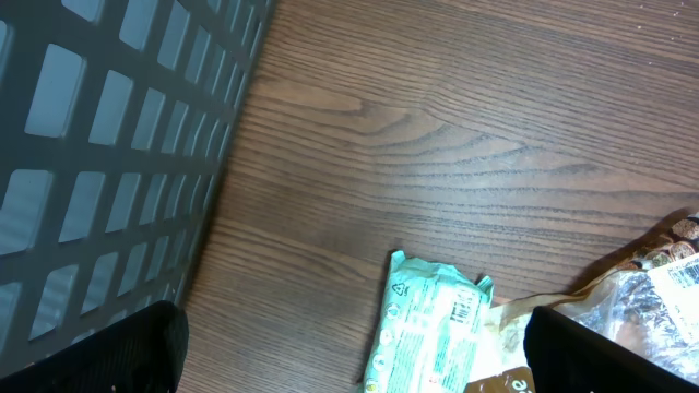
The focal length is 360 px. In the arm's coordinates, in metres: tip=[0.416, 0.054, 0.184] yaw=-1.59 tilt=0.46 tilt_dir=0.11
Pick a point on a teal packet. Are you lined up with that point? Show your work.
Teal packet: at (435, 306)
Spot straight below the gripper: (364, 240)
Offset right in the image ≈ 0.053 m
Offset up in the image ≈ -0.045 m
Image right, in the arm's axes = (cos(yaw), sin(yaw)) = (cos(-1.59), sin(-1.59)) = (-0.019, -1.000)
Image up, in the arm's axes = (-sin(yaw), cos(yaw)) = (1.000, -0.019)
Move = offset right × image right + offset up × image up = 0.053 × (-0.019, -1.000) + (-0.045) × (1.000, -0.019) = (-0.046, -0.052) m
New position = tip + move = (0.416, 0.054) + (-0.046, -0.052) = (0.370, 0.002) m
Length of the move = √((-0.046)² + (-0.052)²) = 0.069 m
Lined up (within 0.02 m)? 0.069 ≥ 0.02, so no
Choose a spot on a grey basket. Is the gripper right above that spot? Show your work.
Grey basket: at (127, 71)
Spot straight below the gripper: (364, 240)
Offset right in the image ≈ -0.085 m
Offset up in the image ≈ 0.079 m
Image right, in the arm's axes = (cos(yaw), sin(yaw)) = (cos(-1.59), sin(-1.59)) = (-0.019, -1.000)
Image up, in the arm's axes = (-sin(yaw), cos(yaw)) = (1.000, -0.019)
Move = offset right × image right + offset up × image up = -0.085 × (-0.019, -1.000) + 0.079 × (1.000, -0.019) = (0.081, 0.083) m
New position = tip + move = (0.416, 0.054) + (0.081, 0.083) = (0.497, 0.137) m
Length of the move = √(0.081² + 0.083²) = 0.116 m
Lined up (within 0.02 m)? 0.116 ≥ 0.02, so no
